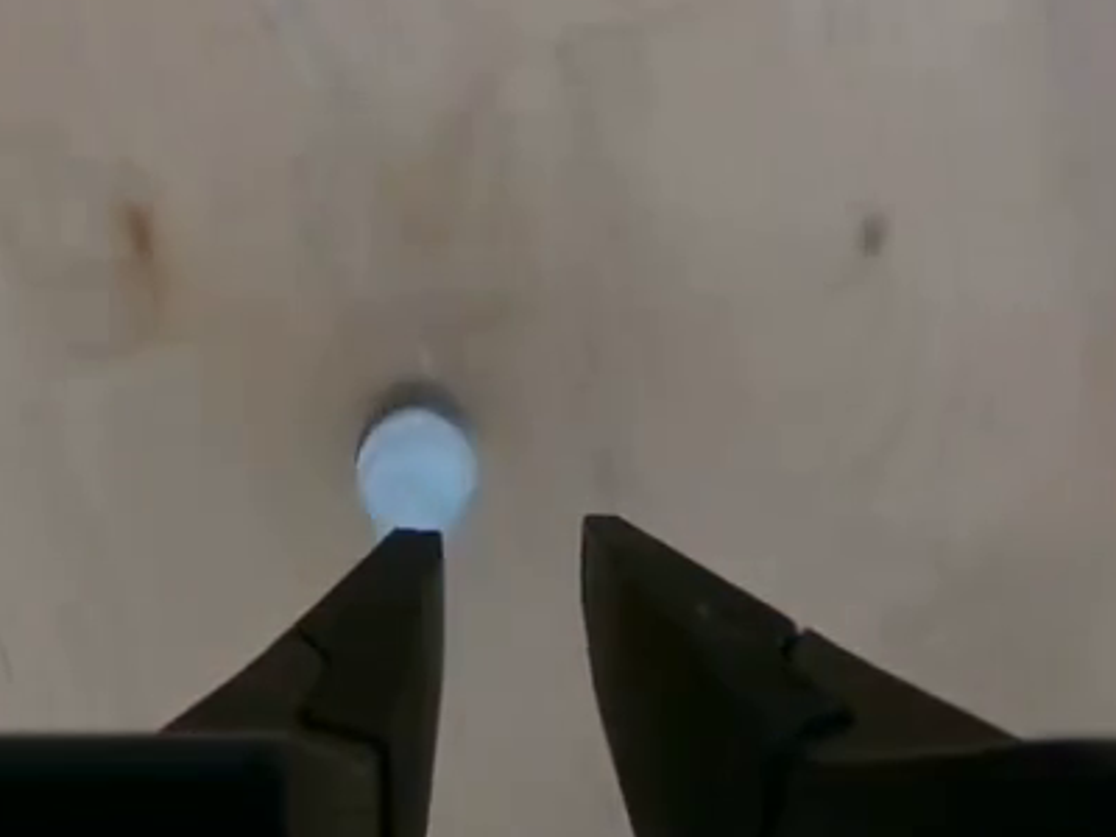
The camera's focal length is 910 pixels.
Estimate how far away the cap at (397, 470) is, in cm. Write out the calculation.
Physical span ≈ 1.9 cm
Endpoints: (355, 473), (475, 467)
Span in pixels = √((475 - 355)² + (473 - 467)²) = 120 px
Depth = focal length · physical span / span in pixels = 910 · 1.9 / 120 = 14.4 cm
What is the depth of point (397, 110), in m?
0.154
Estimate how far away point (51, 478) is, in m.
0.166
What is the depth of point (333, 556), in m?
0.167
